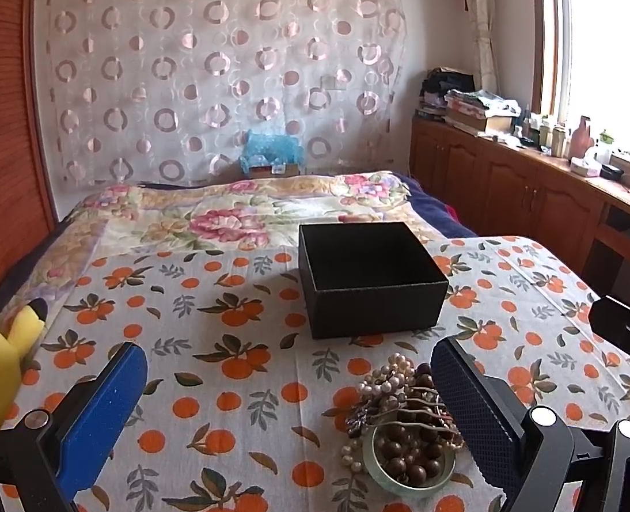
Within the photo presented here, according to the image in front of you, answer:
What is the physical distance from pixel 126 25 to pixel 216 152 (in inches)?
39.52

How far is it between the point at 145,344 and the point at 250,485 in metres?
0.170

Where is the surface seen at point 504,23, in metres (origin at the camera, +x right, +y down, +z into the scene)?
(1.227, -1.432, 1.642)

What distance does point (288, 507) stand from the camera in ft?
0.609

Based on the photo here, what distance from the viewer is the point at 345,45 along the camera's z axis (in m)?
1.909

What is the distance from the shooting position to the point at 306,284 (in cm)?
36.0

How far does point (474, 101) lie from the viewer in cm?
161.9

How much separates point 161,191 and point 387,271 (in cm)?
125.3

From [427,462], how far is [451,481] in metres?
0.026

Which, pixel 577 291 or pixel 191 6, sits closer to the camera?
pixel 577 291

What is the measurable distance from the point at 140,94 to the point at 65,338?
194.1 centimetres

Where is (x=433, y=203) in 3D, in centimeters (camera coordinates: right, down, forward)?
(49.8, -21.7, 141.2)

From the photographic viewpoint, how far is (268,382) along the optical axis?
0.279m

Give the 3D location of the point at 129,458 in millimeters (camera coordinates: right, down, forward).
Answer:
(-130, 148, 199)

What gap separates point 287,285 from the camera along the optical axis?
0.395 meters

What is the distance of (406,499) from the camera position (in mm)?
191

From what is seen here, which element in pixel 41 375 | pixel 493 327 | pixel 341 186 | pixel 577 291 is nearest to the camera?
pixel 41 375

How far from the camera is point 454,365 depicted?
3.84 inches

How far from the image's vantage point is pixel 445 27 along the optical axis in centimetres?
197.9

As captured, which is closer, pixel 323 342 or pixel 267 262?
pixel 323 342

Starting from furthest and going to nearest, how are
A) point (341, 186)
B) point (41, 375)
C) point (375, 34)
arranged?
1. point (375, 34)
2. point (341, 186)
3. point (41, 375)

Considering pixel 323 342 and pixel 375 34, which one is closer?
pixel 323 342

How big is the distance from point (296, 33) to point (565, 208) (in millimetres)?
1727
